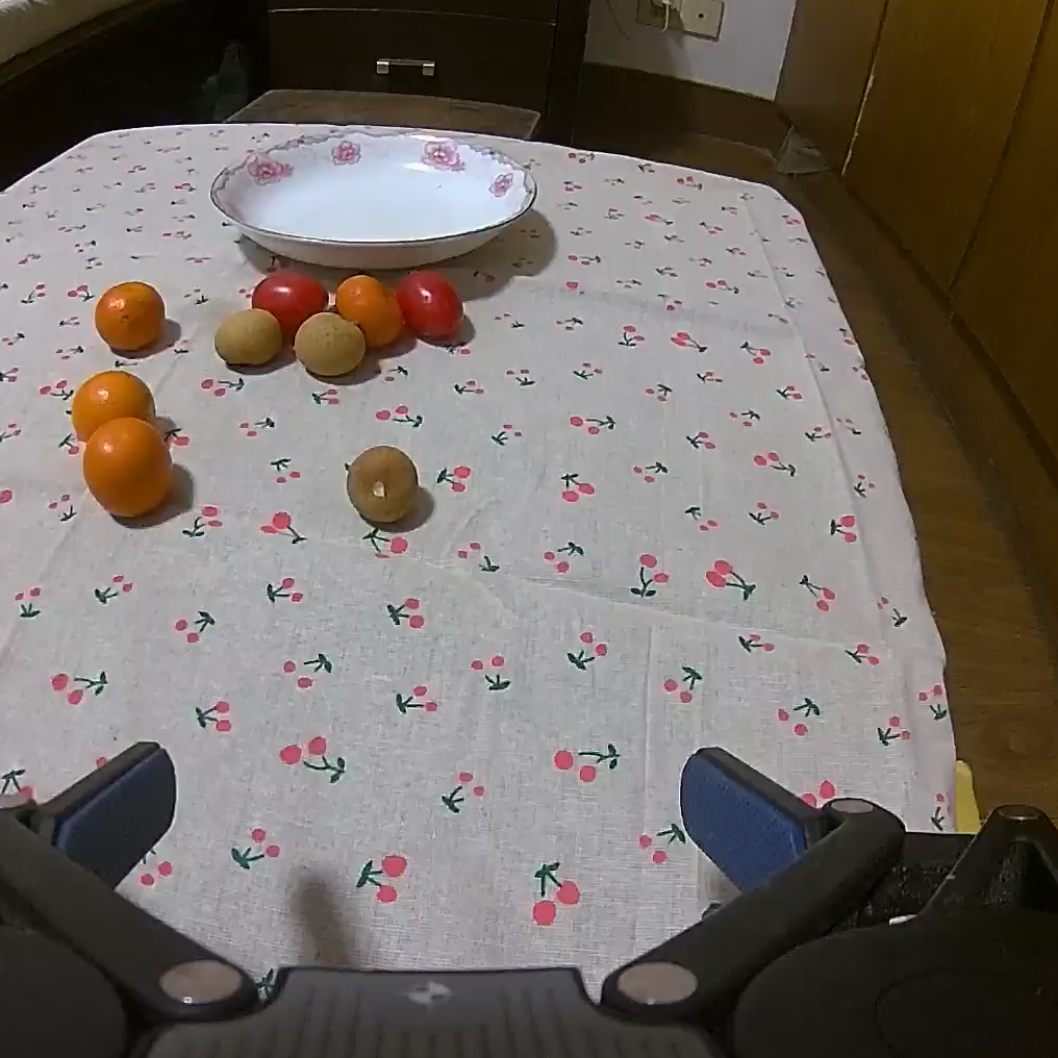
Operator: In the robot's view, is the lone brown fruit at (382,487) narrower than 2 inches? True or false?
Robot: true
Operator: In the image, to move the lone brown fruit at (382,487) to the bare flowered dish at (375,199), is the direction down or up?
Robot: up
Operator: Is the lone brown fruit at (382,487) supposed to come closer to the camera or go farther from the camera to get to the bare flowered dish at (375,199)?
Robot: farther
